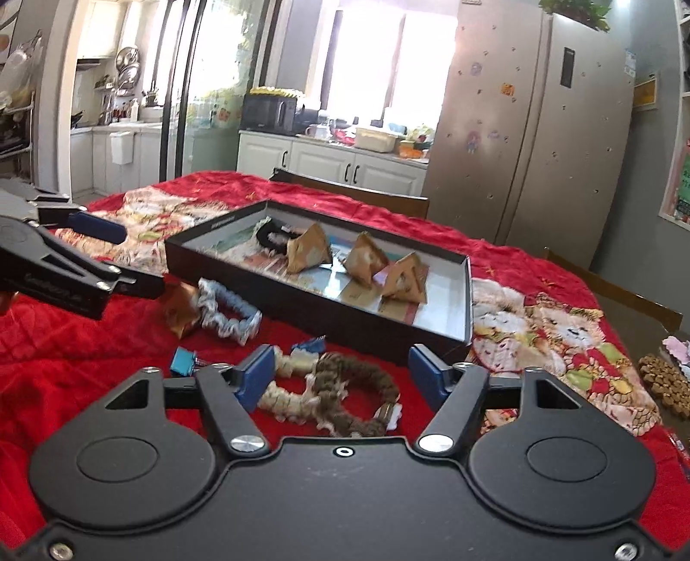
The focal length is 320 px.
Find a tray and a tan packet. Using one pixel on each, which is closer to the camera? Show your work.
Tray: at (319, 300), depth ≈ 26.3 cm
Tan packet: at (365, 260), depth ≈ 35.8 cm
Depths: 26.3 < 35.8
Answer: tray
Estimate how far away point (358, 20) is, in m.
1.891
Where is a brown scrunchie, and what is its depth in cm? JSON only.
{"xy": [334, 367], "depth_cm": 21.0}
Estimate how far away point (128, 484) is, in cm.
3.6
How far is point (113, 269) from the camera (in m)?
0.149
